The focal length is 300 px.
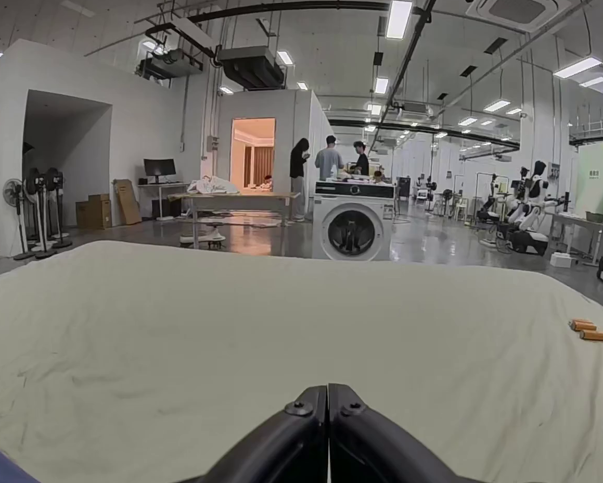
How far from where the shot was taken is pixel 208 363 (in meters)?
0.43

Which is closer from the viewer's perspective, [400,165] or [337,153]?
[337,153]

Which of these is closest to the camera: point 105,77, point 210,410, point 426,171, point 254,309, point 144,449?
point 144,449

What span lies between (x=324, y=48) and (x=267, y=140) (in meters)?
3.54

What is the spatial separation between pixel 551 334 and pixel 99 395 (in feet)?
2.77

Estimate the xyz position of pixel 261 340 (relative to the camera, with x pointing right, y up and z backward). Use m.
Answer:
(-0.074, -0.175, -0.506)

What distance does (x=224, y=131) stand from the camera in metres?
7.12

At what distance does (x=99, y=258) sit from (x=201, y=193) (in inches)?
53.64

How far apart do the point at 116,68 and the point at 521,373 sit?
6720 mm

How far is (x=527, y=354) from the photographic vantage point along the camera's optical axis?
1.351 feet

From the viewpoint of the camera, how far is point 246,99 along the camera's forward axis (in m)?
6.88

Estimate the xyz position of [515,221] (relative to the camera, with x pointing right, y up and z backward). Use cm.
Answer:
(387.2, 43.1, -444.6)

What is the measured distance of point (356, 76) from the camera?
796.2cm

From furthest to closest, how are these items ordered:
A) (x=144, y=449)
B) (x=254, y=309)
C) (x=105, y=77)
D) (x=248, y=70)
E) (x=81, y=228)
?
(x=248, y=70) → (x=81, y=228) → (x=105, y=77) → (x=254, y=309) → (x=144, y=449)

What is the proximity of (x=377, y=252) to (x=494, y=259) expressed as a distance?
249.3 cm

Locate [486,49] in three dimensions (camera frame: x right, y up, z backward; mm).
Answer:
(5041, 5603, -6160)

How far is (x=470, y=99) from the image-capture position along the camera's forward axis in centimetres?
705.0

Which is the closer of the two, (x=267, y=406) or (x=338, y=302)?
(x=267, y=406)

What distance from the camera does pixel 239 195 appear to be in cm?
215.2

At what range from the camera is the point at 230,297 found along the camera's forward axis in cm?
69.8

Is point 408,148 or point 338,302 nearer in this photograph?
point 338,302

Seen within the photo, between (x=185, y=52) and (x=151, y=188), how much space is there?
3.19 m

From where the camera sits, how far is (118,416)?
29.2cm
